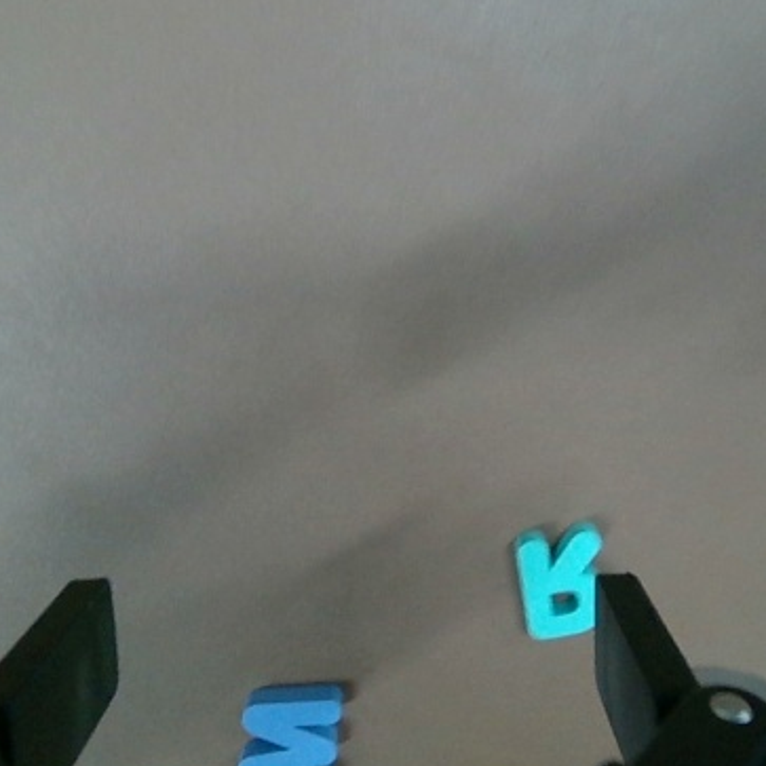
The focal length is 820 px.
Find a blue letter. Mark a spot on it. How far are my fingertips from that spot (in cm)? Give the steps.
Where the fingertips would meet: at (355, 587), depth ≈ 16.4 cm
Blue letter: at (558, 583), depth ≈ 25.3 cm
Ahead = object depth − fingertip depth = 25.3 − 16.4 = 8.9 cm
Right of the fingertips ≈ 5.7 cm
Down from the fingertips ≈ 3.1 cm
Total distance = √(ahead² + right² + down²) = √(8.9² + 5.7² + 3.1²) = 11.0 cm
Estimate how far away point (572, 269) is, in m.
0.24
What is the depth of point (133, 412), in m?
0.25
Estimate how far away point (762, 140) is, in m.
0.24
